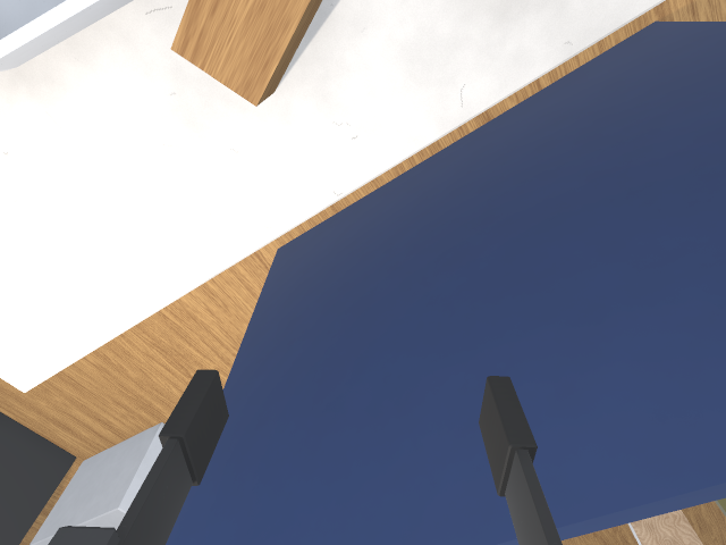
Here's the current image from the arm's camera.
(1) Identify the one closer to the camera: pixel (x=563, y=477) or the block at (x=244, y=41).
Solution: The block at (x=244, y=41)
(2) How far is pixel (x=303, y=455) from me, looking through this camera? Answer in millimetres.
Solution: 493mm
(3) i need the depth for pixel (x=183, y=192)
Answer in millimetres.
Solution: 323mm
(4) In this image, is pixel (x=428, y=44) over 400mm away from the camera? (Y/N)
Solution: N
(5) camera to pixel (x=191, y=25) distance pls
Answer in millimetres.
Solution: 214mm
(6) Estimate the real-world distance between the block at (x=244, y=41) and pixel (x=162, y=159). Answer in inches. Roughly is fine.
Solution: 5in
